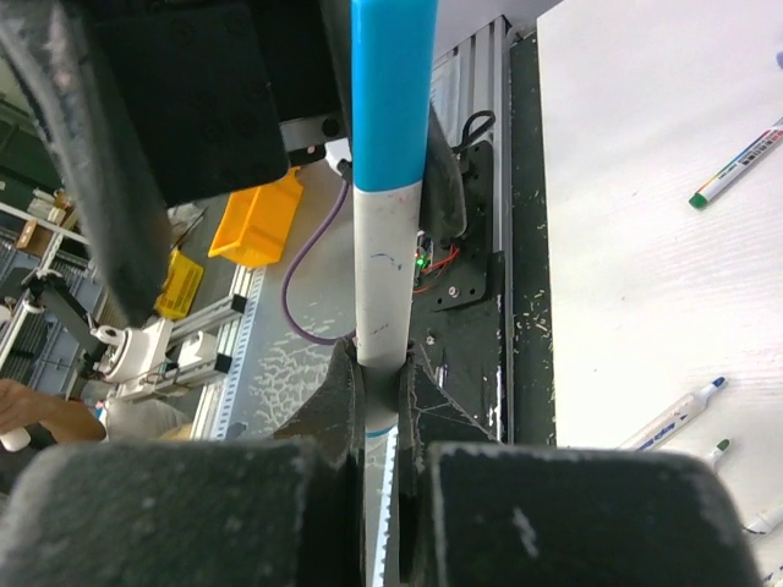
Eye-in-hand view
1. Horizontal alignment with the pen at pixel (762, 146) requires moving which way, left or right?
right
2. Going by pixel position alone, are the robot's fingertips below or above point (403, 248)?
below
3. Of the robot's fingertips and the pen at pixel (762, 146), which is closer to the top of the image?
the pen at pixel (762, 146)
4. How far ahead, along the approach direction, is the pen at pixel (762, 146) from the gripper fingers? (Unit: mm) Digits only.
202
